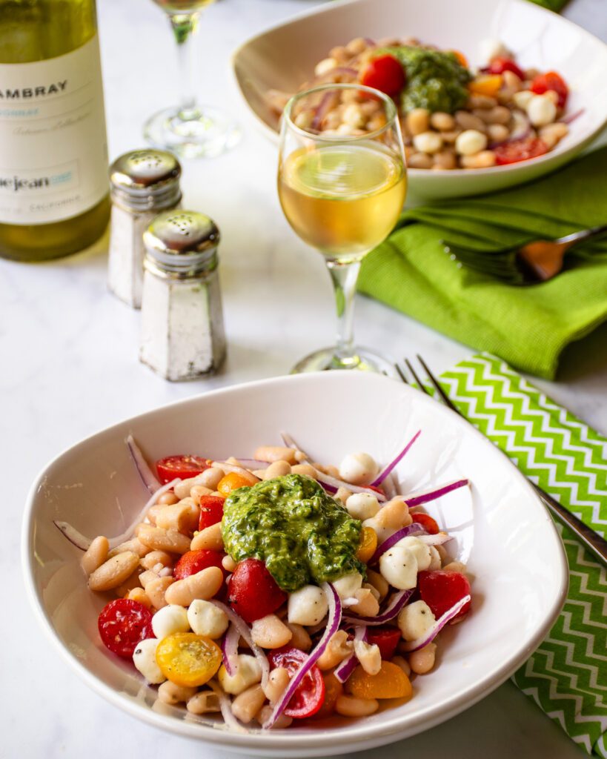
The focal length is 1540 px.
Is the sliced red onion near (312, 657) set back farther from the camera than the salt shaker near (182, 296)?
nope
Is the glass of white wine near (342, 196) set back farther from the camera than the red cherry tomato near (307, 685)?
yep
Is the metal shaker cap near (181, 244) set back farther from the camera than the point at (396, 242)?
nope
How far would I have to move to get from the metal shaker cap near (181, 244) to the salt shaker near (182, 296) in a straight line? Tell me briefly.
It comes to 3.2 centimeters.
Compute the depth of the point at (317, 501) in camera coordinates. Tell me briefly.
The point at (317, 501) sits about 66.0 centimeters away.
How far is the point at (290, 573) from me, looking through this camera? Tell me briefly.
That's 63.6 centimeters.
